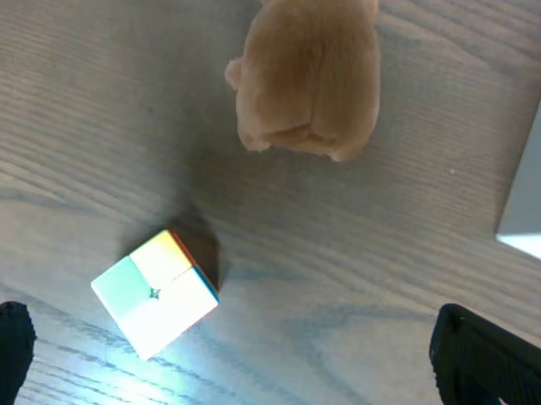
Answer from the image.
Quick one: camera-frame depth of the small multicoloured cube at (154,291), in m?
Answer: 0.223 m
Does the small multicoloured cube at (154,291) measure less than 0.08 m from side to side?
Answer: yes
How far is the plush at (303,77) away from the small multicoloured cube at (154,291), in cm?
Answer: 13.7 cm
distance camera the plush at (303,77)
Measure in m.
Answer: 0.223 m
